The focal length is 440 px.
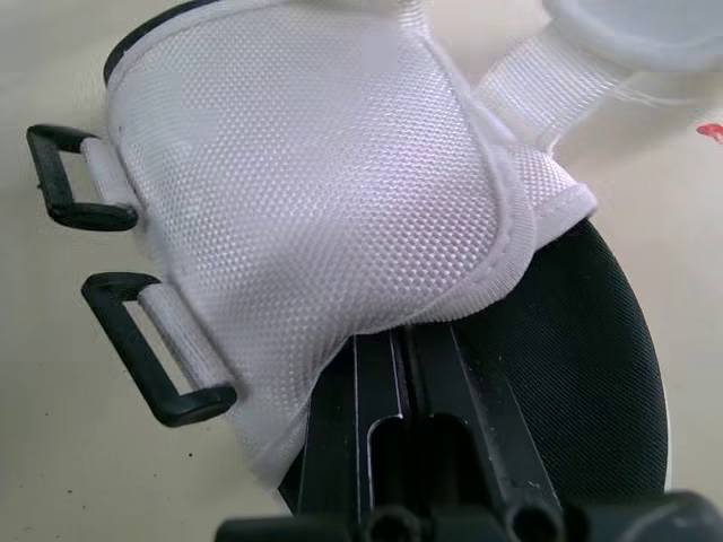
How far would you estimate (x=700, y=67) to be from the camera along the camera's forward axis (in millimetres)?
92

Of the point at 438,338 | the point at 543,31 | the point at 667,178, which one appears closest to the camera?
the point at 438,338

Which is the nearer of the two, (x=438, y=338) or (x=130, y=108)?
(x=438, y=338)

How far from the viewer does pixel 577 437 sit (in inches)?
3.54

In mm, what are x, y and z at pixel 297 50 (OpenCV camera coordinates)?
(-14, -48, 93)

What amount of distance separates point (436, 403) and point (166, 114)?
8.0 cm

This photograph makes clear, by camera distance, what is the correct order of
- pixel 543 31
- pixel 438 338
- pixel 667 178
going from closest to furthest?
1. pixel 438 338
2. pixel 543 31
3. pixel 667 178

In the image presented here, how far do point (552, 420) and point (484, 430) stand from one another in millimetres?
42

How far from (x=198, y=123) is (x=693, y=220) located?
5.59 inches

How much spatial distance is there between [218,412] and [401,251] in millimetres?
42

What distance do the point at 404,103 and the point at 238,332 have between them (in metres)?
0.055

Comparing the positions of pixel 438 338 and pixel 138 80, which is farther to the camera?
pixel 138 80

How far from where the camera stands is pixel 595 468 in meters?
0.088

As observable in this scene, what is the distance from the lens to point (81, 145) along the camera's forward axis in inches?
4.18

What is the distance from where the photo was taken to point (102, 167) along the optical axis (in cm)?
10.0

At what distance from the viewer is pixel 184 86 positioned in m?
0.093

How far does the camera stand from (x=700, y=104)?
143mm

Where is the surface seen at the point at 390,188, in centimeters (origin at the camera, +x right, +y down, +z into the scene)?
(0.5, -1.5, 7.8)

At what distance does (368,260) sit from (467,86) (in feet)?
0.162

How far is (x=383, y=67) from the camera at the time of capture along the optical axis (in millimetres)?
92

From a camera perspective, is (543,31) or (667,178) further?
(667,178)

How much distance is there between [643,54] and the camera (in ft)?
0.298

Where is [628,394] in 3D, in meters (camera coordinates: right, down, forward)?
(0.056, 0.025, 0.092)
